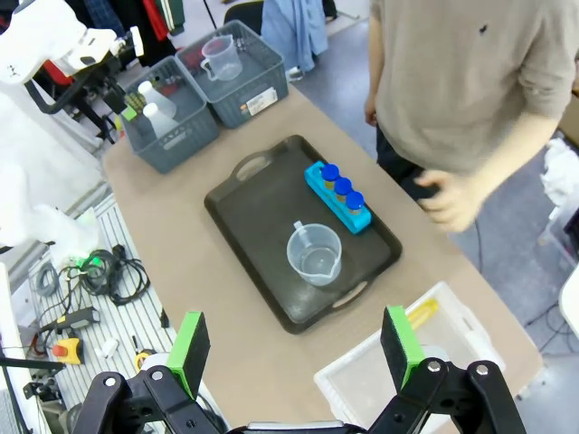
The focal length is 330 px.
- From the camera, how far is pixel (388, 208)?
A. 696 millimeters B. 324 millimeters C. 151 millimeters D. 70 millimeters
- A
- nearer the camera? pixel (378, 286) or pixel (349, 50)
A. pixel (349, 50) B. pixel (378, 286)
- B
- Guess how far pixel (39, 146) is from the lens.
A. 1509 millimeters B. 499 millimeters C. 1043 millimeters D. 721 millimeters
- A
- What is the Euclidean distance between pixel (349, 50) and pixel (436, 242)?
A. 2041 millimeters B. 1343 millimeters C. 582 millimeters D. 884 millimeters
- A
